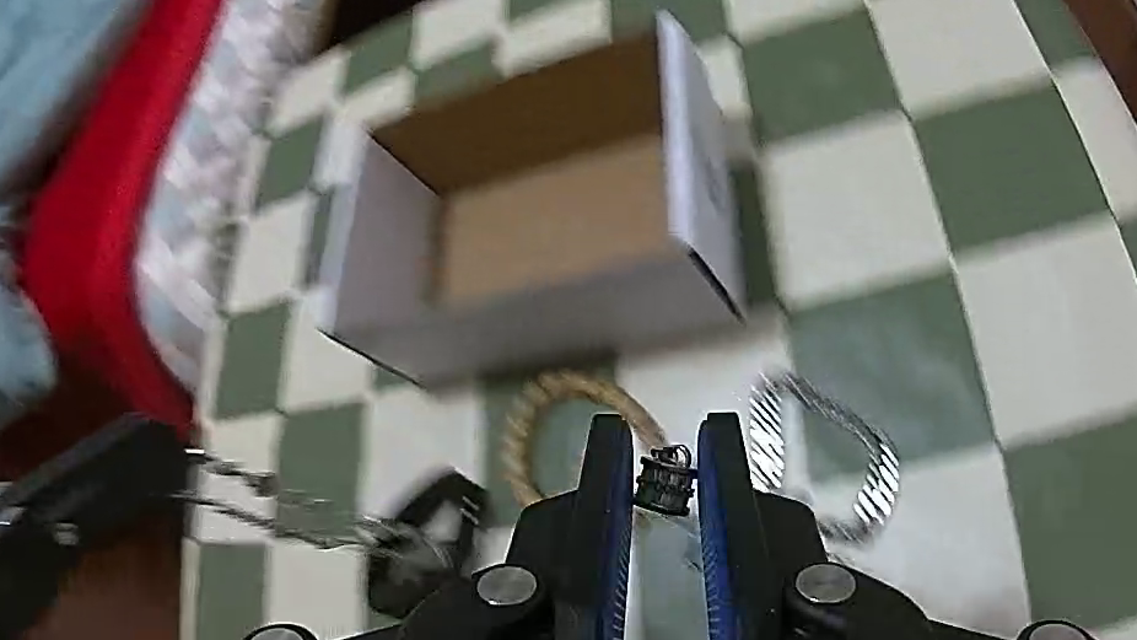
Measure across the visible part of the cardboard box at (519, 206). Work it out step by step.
Real span ≈ 13.6 cm
Edge pixels: (497, 84), (549, 361)
Span in the image = √((549 - 497)² + (361 - 84)²) = 282 px
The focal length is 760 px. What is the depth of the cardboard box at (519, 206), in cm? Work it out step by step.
Distance from the camera = focal length · real span / span in the image = 760 · 13.6 / 282 = 36.7 cm
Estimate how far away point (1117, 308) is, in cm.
25.7
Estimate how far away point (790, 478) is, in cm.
27.9
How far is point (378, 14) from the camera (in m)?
1.372
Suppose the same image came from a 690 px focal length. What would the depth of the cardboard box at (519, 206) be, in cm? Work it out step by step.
Distance from the camera = focal length · real span / span in the image = 690 · 13.6 / 282 = 33.3 cm
